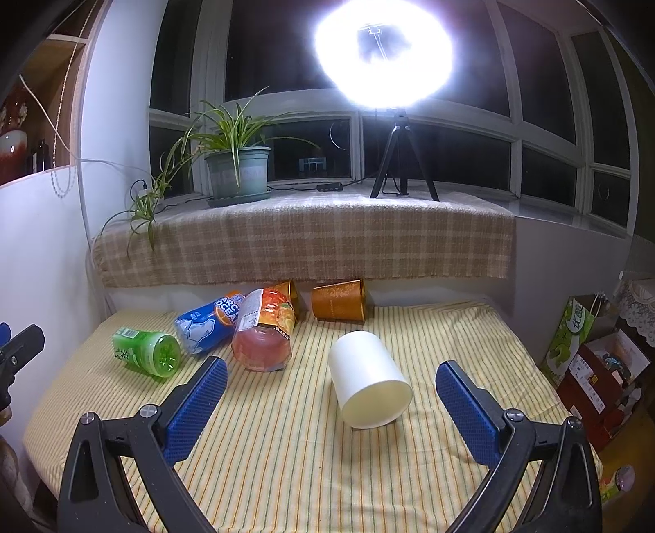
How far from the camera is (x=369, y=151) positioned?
1.040 metres

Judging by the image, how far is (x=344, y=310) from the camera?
1.375ft

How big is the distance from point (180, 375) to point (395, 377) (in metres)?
0.303

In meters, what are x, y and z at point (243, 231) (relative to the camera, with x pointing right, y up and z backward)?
(-0.149, 0.090, -0.412)

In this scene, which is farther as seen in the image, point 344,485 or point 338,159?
point 338,159

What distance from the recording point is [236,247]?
427mm

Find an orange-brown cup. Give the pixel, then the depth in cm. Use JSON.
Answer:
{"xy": [339, 304], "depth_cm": 41.8}

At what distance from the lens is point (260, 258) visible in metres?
0.435

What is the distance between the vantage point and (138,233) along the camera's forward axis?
406 millimetres

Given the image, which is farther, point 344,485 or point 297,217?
point 297,217

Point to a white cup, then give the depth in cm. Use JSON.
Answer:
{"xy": [369, 379], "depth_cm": 22.6}

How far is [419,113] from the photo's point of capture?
92.5 cm

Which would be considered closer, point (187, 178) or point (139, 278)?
point (139, 278)

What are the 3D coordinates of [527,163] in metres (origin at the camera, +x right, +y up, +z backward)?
(1.118, 0.678, -0.985)

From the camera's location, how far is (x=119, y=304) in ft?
1.574

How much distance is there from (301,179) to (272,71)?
59.8cm

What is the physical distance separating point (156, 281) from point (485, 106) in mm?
1550

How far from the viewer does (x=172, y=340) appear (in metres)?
0.322

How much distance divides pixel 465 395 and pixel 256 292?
12.99 inches

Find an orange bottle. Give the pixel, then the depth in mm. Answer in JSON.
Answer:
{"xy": [264, 336], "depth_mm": 301}

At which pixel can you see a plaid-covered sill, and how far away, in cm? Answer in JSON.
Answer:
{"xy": [303, 242], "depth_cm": 42.2}

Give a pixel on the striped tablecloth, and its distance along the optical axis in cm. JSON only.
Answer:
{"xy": [287, 451], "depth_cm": 22.3}

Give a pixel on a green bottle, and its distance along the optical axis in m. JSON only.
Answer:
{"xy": [147, 351], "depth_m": 0.277}
